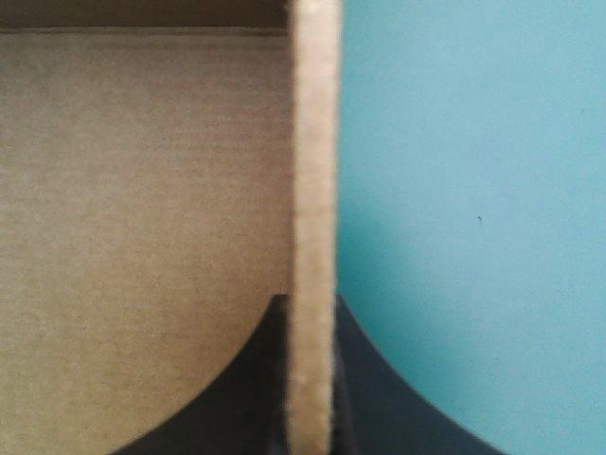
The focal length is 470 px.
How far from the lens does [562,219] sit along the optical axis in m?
0.27

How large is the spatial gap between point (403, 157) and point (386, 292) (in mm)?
85

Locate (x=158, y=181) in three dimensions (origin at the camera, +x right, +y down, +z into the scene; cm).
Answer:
(-4.8, -0.8, 15.7)

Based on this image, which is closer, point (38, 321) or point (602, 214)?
point (38, 321)

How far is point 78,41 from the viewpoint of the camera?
0.507 feet

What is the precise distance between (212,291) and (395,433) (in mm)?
106

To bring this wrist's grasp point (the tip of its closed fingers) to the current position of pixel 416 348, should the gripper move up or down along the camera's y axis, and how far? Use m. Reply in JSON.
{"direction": "down", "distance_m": 0.049}

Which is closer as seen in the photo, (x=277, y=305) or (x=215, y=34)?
(x=277, y=305)

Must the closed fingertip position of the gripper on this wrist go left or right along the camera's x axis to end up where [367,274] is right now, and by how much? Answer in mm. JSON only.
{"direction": "right", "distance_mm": 39}

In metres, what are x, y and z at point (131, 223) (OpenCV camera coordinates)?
(-0.058, 0.006, 0.158)

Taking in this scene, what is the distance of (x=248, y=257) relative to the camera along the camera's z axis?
0.525ft

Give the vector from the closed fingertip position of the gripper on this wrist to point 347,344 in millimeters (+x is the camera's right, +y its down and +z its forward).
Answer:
(8, -5, -30)

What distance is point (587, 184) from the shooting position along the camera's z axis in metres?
0.27

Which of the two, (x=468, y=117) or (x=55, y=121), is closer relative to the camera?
(x=55, y=121)

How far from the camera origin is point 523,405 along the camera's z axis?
0.25 meters

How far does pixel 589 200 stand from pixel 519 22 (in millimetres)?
121

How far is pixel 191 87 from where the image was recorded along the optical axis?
0.15 meters

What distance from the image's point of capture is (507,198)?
0.28 m

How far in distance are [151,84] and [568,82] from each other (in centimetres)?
24.8

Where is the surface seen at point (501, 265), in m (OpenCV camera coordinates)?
(0.113, 0.034, 0.267)

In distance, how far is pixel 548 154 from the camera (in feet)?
0.90

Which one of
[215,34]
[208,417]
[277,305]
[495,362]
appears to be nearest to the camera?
[208,417]

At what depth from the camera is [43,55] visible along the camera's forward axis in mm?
155

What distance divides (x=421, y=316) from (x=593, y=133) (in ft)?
0.47

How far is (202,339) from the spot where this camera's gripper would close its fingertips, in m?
0.06

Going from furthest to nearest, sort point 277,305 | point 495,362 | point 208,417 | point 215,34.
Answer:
point 495,362
point 215,34
point 277,305
point 208,417

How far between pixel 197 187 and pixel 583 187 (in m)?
0.22
